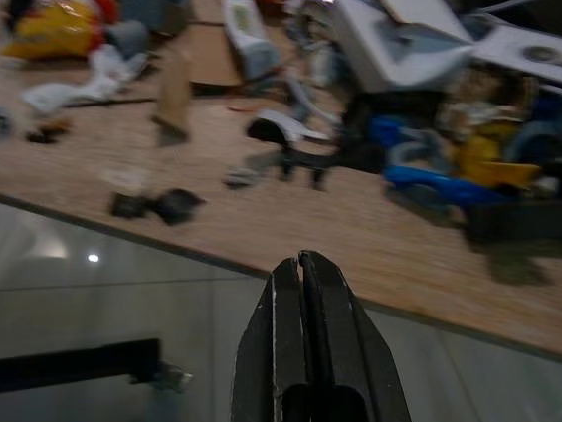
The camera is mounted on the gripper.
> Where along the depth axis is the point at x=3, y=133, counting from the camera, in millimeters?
The point at x=3, y=133 sits about 273 mm away.
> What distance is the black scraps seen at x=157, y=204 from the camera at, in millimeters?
Estimated at 235 mm.
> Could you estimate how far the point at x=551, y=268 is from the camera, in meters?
0.236 m or so.
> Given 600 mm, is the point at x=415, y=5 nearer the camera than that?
Yes
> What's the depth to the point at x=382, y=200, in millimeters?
261 mm.
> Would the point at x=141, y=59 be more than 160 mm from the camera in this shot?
Yes
